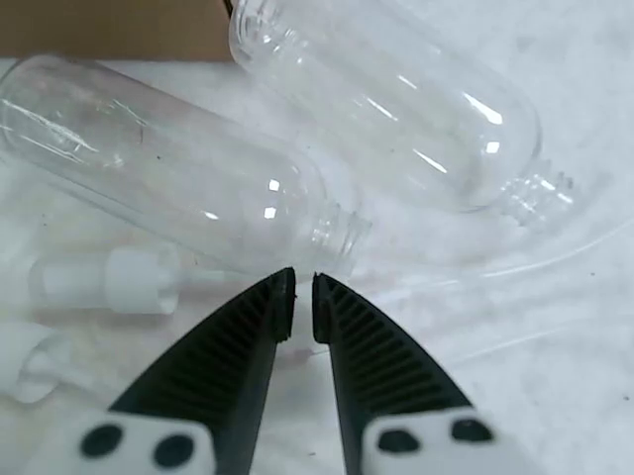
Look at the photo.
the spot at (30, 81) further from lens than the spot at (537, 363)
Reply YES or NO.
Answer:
YES
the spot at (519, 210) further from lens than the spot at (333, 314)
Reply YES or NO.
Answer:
YES
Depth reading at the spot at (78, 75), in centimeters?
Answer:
17.4 cm
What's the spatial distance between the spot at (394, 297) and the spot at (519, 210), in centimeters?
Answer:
5.4 cm
